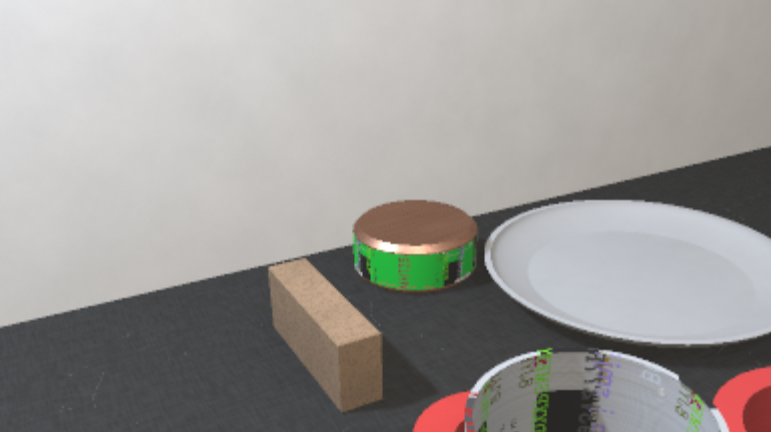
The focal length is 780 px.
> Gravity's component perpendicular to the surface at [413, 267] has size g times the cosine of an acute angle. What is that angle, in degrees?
90°
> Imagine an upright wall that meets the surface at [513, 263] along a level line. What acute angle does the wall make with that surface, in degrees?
69°
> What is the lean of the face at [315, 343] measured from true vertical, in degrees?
0°
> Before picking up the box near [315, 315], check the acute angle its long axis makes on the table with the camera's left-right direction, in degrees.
62°
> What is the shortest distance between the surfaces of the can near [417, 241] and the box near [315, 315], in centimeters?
5.2 cm
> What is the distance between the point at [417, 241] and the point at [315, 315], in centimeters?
11.8 cm
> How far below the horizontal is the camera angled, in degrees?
23°
